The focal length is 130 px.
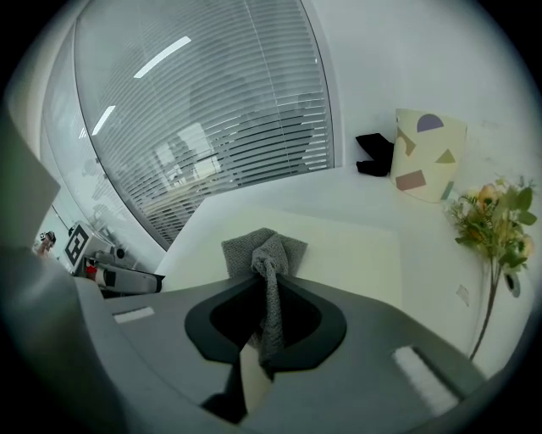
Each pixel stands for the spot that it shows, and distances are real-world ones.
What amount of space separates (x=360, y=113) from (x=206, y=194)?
2.087 feet

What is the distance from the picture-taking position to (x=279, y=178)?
468 millimetres

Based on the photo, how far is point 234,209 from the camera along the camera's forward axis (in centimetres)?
34.4

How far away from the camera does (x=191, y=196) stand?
0.524 metres

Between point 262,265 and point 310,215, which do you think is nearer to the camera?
point 262,265

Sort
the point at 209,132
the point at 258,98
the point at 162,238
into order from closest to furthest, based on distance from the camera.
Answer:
the point at 258,98 < the point at 209,132 < the point at 162,238

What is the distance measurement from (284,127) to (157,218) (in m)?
0.821

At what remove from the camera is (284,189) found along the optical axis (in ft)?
1.192

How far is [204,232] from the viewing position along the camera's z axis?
0.958 ft

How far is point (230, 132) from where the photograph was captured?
370 millimetres

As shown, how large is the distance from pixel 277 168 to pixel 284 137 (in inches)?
4.27

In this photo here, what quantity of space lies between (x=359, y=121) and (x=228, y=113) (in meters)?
0.405

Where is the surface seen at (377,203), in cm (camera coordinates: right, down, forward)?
(22.0, -2.1, 22.1)

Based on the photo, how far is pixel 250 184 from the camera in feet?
1.595

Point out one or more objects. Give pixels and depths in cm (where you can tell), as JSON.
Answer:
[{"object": "cloth", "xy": [264, 253], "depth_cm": 11.0}, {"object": "board", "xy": [356, 253]}]

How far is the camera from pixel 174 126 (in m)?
0.333

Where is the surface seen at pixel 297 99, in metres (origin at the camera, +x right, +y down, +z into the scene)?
(0.079, -0.344, 0.304)

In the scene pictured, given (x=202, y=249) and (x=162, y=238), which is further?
(x=162, y=238)
